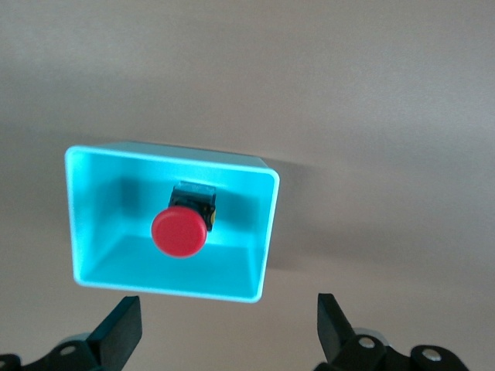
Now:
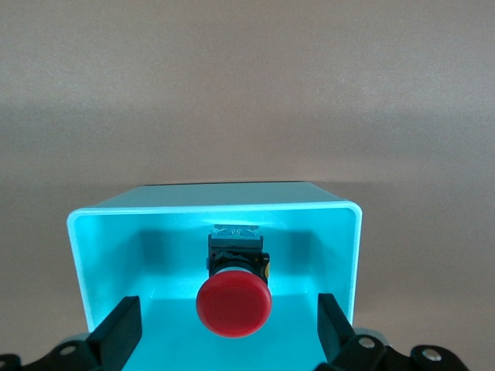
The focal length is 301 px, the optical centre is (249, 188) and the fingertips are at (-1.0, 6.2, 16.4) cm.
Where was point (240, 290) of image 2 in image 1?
[184, 222]
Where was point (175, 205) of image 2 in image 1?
[152, 154]
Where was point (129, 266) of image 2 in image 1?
[109, 201]
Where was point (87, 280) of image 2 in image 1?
[75, 201]
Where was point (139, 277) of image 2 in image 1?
[116, 213]
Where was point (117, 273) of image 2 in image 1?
[98, 204]
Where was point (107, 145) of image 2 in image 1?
[103, 105]
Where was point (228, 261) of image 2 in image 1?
[182, 204]
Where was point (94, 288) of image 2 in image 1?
[80, 209]
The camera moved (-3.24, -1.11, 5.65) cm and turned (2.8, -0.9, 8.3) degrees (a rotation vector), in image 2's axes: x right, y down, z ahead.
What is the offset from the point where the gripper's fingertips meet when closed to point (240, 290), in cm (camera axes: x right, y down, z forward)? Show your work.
In image 1: (184, 222)
Lens distortion: small
Corrected for the turn = (184, 222) rotated by (-2.8, 0.9, -8.3) degrees = (195, 246)
Shift in x = 195 - 240 = -45 px
Pixels from centre = 195 - 249 = -54 px
Depth = (focal length * move right - pixels from centre * move ahead) / shift = (301 * (-3.24) - (-54) * 5.65) / (-45) = (-975.24 - (-305.1)) / (-45) = -670.14 / (-45) = 14.9 cm
Right of the camera = (x - centre x) * depth / focal length = (240 - 249) * 14.9 / 301 = -0.4 cm
Down from the camera = (y - centre y) * depth / focal length = (290 - 188) * 14.9 / 301 = 5.0 cm
From the fingertips = (right, down, depth) - fingertips = (-0.4, 5.0, 14.9) - (-1.0, 6.2, 16.4) = (0.6, -1.2, -1.5) cm
Between the fingers? maybe
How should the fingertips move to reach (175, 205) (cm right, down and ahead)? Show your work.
In image 1: (152, 154)
Lens distortion: small
Corrected for the turn = (152, 154) rotated by (-2.8, 0.9, -8.3) degrees = (155, 183)
Shift in y = 183 - 205 = -22 px
Pixels from centre = 183 - 188 = -5 px
Depth = (focal length * move down - pixels from centre * move ahead) / shift = (301 * (-1.11) - (-5) * 5.65) / (-22) = (-334.11 - (-28.25)) / (-22) = -305.86 / (-22) = 13.9 cm
Right of the camera = (x - centre x) * depth / focal length = (175 - 249) * 13.9 / 301 = -3.4 cm
Down from the camera = (y - centre y) * depth / focal length = (205 - 188) * 13.9 / 301 = 0.8 cm
From the fingertips = (right, down, depth) - fingertips = (-3.4, 0.8, 13.9) - (-1.0, 6.2, 16.4) = (-2.4, -5.4, -2.5) cm
Between the fingers? no
